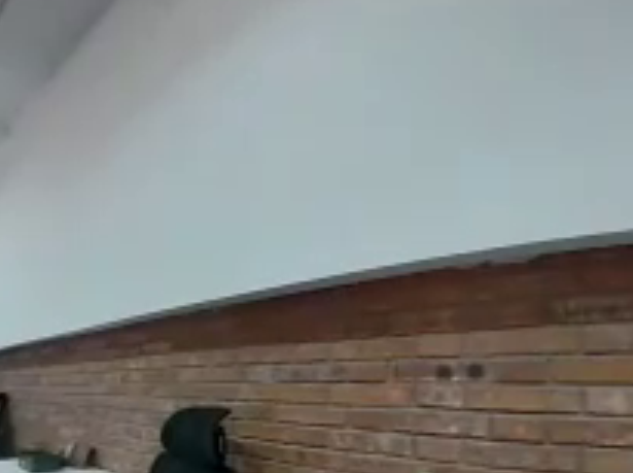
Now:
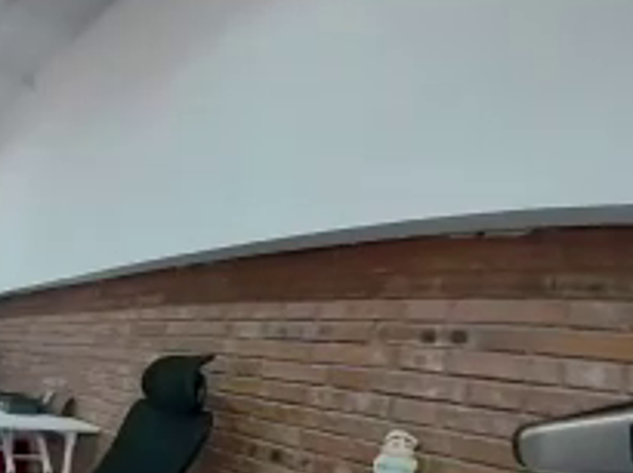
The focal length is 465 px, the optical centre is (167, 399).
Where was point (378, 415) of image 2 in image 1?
[402, 454]
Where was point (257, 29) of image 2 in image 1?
[229, 64]
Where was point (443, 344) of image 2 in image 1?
[459, 379]
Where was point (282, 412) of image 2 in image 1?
[305, 456]
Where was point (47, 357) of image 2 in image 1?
[63, 407]
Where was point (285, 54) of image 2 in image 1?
[261, 89]
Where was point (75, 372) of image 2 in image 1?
[93, 422]
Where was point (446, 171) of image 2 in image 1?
[444, 206]
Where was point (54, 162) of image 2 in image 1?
[42, 213]
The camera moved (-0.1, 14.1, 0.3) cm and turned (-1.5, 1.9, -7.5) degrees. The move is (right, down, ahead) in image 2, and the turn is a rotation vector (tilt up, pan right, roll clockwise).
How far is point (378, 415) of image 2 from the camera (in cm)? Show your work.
Match in image 1: (402, 454)
Lens distortion: too large to triangulate
Depth ≈ 108.4 cm
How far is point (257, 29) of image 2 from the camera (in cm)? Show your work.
Match in image 1: (229, 64)
Lens distortion: too large to triangulate
Depth ≈ 129.7 cm
